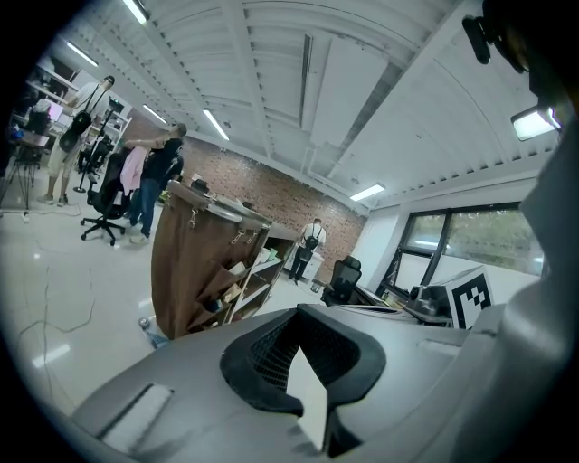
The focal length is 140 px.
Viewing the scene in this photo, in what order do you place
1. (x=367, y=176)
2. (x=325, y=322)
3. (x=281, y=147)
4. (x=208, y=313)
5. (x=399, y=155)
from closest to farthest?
(x=325, y=322) < (x=208, y=313) < (x=399, y=155) < (x=367, y=176) < (x=281, y=147)

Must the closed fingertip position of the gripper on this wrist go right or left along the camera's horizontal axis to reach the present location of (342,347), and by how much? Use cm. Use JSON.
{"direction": "right", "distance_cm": 2.0}

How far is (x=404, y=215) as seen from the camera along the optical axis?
8.194ft

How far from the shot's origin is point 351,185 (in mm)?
3310

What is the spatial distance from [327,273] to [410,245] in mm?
2162

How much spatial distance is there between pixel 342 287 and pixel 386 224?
194.9 centimetres

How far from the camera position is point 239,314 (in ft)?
3.500

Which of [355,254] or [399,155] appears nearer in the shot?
[399,155]

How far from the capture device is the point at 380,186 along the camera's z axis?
2.037 meters

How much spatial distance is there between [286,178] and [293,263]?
2.295 meters

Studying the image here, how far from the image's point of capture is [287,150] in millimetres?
3214

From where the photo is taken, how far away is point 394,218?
260.6 centimetres

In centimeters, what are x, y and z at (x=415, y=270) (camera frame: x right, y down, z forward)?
(232.0, 73.0, 196.5)

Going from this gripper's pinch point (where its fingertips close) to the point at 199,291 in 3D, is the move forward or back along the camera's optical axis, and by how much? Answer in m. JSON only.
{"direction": "forward", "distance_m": 0.291}

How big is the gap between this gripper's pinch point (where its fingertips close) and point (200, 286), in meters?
0.450

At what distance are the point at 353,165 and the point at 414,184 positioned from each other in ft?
4.162

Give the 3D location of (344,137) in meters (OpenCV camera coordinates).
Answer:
(0.736, -1.312, 1.595)

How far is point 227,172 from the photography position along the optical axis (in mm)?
3573

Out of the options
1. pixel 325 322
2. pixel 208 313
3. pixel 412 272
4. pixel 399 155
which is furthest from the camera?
pixel 412 272

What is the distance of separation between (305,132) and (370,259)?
3.022 m

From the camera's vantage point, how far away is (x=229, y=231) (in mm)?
409

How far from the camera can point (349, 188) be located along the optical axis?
339.1 centimetres

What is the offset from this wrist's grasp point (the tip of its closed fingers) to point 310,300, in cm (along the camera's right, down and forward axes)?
(36.4, 124.5, 227.9)

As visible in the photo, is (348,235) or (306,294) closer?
(306,294)

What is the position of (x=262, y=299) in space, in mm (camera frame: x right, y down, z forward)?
(-297, 723, 1342)

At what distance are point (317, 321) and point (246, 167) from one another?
13.780 feet

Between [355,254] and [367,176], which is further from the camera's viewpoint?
[355,254]
